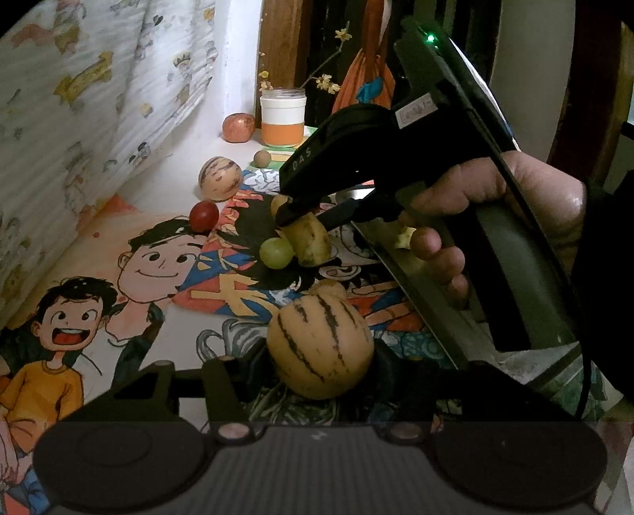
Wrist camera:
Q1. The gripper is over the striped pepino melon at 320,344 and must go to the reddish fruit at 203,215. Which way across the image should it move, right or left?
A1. Left

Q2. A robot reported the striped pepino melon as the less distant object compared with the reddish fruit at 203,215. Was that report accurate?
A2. Yes

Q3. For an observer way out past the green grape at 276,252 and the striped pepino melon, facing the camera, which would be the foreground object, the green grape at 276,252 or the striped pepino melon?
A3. The green grape

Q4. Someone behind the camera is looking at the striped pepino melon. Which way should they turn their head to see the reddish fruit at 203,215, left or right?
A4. Left

